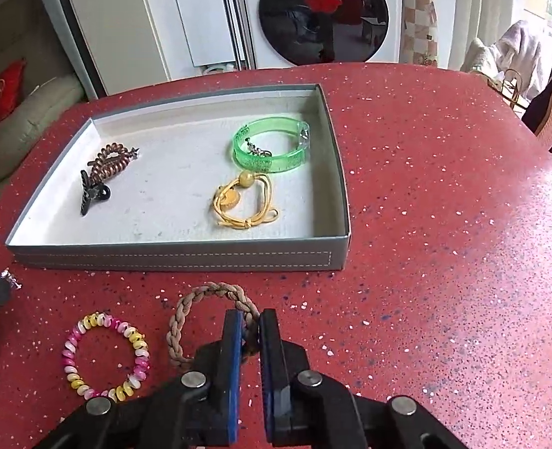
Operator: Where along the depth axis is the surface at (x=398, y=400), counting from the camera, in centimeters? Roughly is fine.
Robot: roughly 6 centimetres
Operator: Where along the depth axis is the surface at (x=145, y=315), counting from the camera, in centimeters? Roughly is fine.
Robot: roughly 19 centimetres
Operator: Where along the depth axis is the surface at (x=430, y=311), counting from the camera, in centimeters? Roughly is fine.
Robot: roughly 18 centimetres
